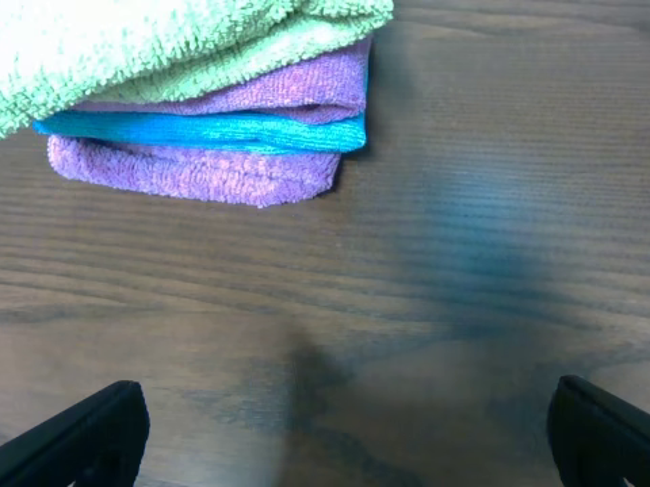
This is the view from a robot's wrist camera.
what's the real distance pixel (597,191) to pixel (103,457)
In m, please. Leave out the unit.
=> 0.214
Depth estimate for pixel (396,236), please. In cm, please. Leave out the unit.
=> 20.2
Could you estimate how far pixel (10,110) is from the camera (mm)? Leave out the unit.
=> 147
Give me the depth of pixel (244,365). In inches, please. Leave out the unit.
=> 7.2
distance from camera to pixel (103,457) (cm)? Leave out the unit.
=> 8.7
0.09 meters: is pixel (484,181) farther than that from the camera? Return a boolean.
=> true
